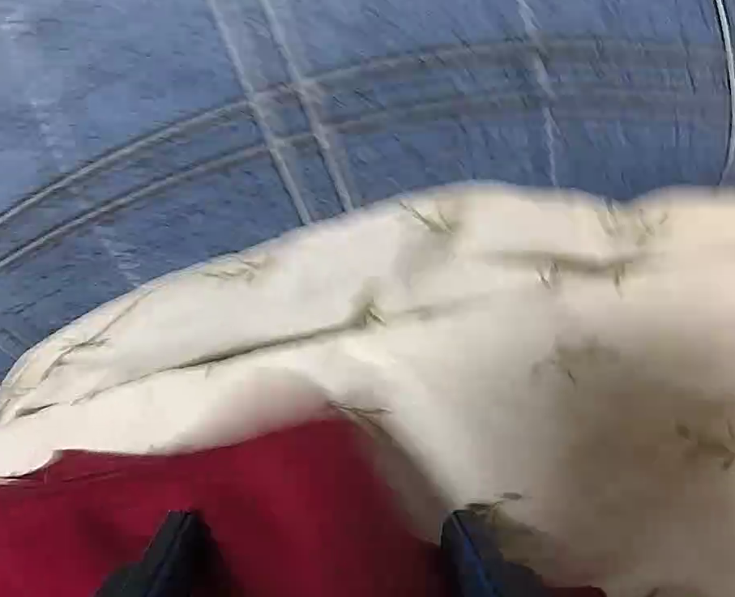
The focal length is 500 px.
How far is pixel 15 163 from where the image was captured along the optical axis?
0.479 feet

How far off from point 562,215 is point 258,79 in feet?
0.335

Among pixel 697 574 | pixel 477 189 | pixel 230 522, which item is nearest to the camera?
pixel 697 574

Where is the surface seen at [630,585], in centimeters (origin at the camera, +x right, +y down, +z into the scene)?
(6.0, 5.9, 8.5)

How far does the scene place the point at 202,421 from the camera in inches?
6.06

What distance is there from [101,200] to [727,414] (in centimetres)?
20.0

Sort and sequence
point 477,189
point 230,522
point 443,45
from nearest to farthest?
1. point 230,522
2. point 443,45
3. point 477,189

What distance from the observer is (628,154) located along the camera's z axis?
141mm

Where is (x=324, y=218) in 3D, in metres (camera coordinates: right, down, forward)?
(-0.014, -0.026, 0.161)

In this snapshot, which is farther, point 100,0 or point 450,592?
point 100,0

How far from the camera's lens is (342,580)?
94 millimetres

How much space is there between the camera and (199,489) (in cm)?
12.1

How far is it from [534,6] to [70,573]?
205mm

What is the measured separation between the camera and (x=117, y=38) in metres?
0.131

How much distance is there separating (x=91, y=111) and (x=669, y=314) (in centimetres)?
19.0

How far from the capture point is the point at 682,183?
0.142 metres

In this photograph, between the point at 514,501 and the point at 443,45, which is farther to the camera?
the point at 443,45

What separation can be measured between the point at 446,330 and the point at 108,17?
15.0cm

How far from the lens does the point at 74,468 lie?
5.75 inches

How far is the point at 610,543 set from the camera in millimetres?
93

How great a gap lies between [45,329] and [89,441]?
56 mm

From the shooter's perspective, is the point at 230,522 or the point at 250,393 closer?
the point at 230,522

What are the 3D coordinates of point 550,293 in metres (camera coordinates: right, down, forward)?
(0.058, -0.003, 0.152)
